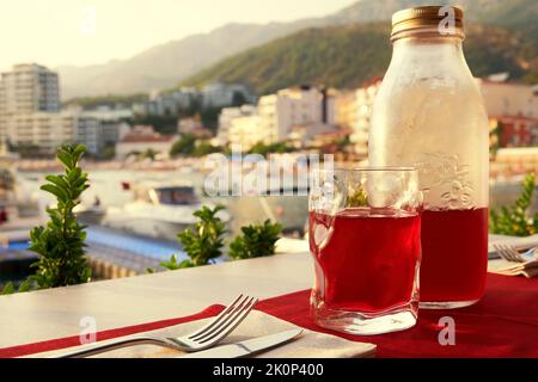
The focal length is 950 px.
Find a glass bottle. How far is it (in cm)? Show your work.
Position in the image: (438, 149)
Endpoints: (419, 8), (459, 305)
Apparent size = √((459 - 419)² + (305 - 8)²) = 300 px
Actual size ≈ 22.0 cm
Distance = focal length × actual size / apparent size = 950 × 22.0 / 300 = 69.7 cm
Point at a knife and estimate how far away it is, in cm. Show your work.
Position in the image: (246, 346)
Endpoints: (179, 357), (301, 332)
Apparent size = √((301 - 179)² + (357 - 332)²) = 125 px
Actual size ≈ 7.1 cm
Distance = focal length × actual size / apparent size = 950 × 7.1 / 125 = 54.0 cm
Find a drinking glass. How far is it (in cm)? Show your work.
Position in the image: (365, 248)
Endpoints: (365, 167), (366, 333)
Apparent size = √((366 - 365)² + (333 - 167)²) = 166 px
Actual size ≈ 11.1 cm
Distance = focal length × actual size / apparent size = 950 × 11.1 / 166 = 63.5 cm
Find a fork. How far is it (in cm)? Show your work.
Position in the image: (183, 340)
Endpoints: (56, 357), (257, 300)
Apparent size = √((257 - 56)² + (357 - 300)²) = 209 px
Actual size ≈ 12.5 cm
Distance = focal length × actual size / apparent size = 950 × 12.5 / 209 = 56.8 cm
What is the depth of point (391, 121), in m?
0.702
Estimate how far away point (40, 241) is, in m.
0.828
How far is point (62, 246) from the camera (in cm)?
83.7
